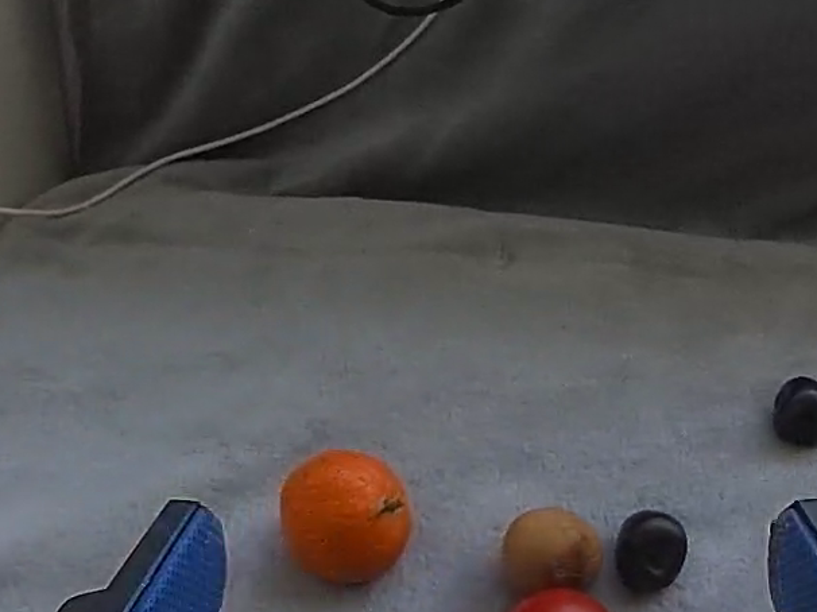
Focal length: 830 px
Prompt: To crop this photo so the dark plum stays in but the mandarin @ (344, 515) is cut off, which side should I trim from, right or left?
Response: left

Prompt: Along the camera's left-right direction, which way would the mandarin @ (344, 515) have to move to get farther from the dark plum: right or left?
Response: left

